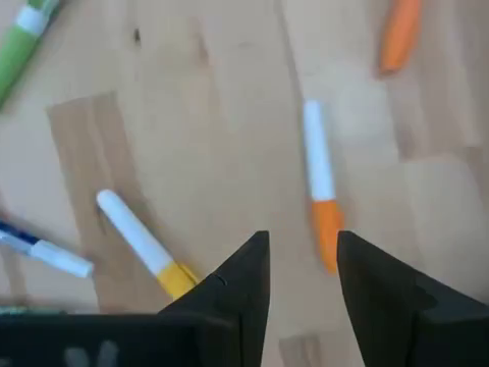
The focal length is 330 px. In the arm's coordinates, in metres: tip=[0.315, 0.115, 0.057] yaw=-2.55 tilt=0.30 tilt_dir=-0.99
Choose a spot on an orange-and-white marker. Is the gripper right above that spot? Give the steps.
Orange-and-white marker: pixel (328, 218)
Spot straight below the gripper: (292, 212)
Gap right in the picture ≈ 0.018 m
Gap up in the picture ≈ -0.001 m
Picture right, in the arm's axes = (cos(yaw), sin(yaw)) = (cos(-2.55), sin(-2.55)) = (-0.830, -0.558)
Picture up, in the arm's axes = (-sin(yaw), cos(yaw)) = (0.558, -0.830)
Move = gap right × picture right + gap up × picture up = 0.018 × (-0.830, -0.558) + (-0.001) × (0.558, -0.830) = (-0.015, -0.009) m
Target = tip + move = (0.315, 0.115) + (-0.015, -0.009) = (0.300, 0.106) m
Length of the move = √((-0.015)² + (-0.009)²) = 0.017 m
Lined up (within 0.02 m)? 0.017 < 0.02, so yes
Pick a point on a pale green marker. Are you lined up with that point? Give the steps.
Pale green marker: pixel (13, 54)
Spot straight below the gripper: (292, 212)
Gap right in the picture ≈ -0.139 m
Gap up in the picture ≈ 0.080 m
Picture right, in the arm's axes = (cos(yaw), sin(yaw)) = (cos(-2.55), sin(-2.55)) = (-0.830, -0.558)
Picture up, in the arm's axes = (-sin(yaw), cos(yaw)) = (0.558, -0.830)
Move = gap right × picture right + gap up × picture up = -0.139 × (-0.830, -0.558) + 0.080 × (0.558, -0.830) = (0.160, 0.011) m
Target = tip + move = (0.315, 0.115) + (0.160, 0.011) = (0.475, 0.126) m
Length of the move = √(0.160² + 0.011²) = 0.160 m
Lined up (within 0.02 m)? 0.160 ≥ 0.02, so no
